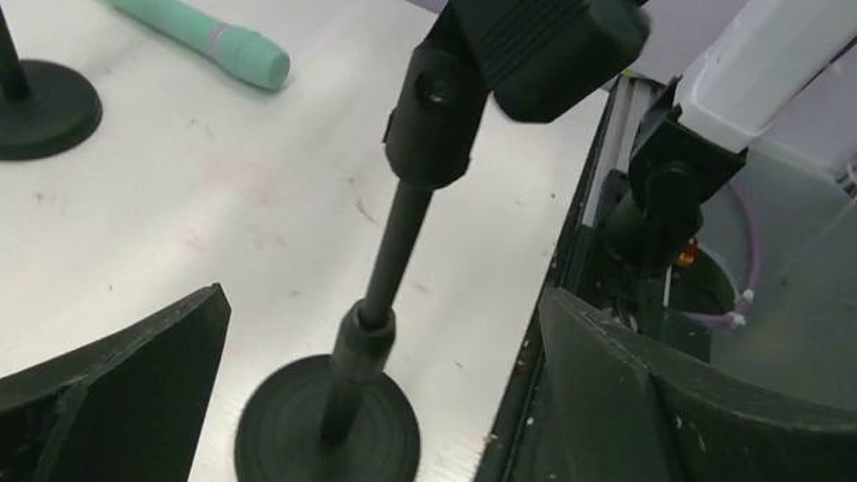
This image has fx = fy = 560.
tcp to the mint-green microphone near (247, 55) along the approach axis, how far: 36.0 centimetres.
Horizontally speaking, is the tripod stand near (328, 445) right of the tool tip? Nope.
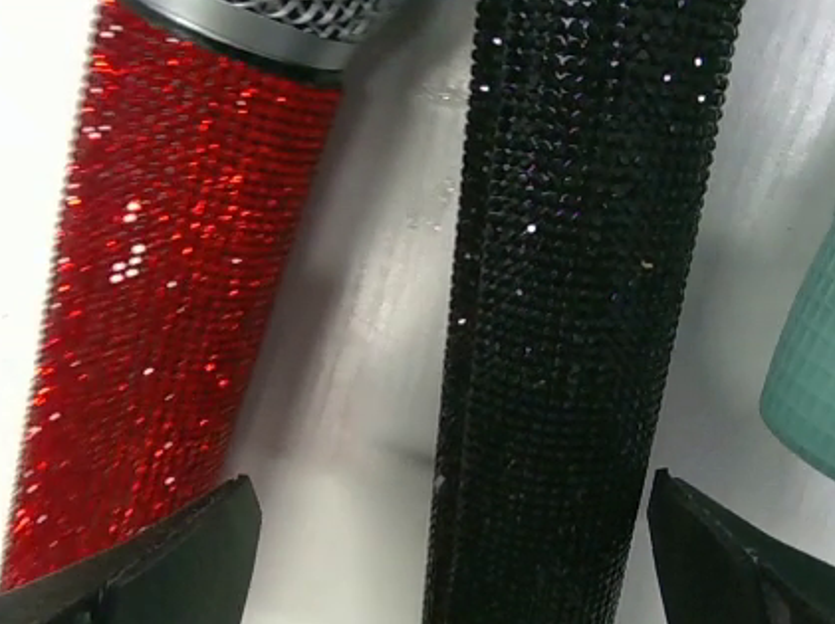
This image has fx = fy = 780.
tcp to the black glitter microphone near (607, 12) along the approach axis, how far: 2.2 centimetres.
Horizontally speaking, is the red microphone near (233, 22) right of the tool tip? Nope.
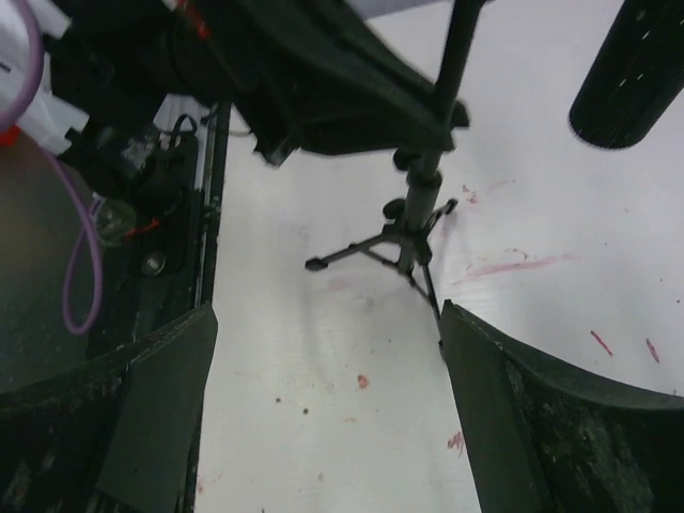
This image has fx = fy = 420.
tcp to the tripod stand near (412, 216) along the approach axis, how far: 11.7 centimetres.
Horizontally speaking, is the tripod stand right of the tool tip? Yep.
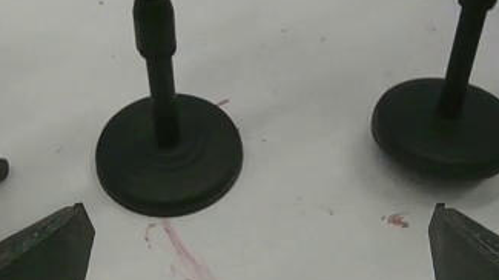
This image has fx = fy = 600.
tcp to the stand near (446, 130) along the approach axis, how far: 20.9 centimetres.
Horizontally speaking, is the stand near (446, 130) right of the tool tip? Yep.
